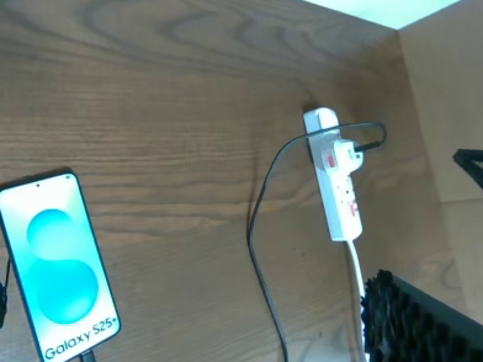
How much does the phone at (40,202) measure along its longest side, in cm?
around 15.9 cm

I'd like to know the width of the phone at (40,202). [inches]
around 2.9 in

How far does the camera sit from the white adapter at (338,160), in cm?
around 57.3 cm

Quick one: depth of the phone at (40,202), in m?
around 0.352 m

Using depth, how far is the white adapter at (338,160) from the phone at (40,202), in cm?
around 41.2 cm

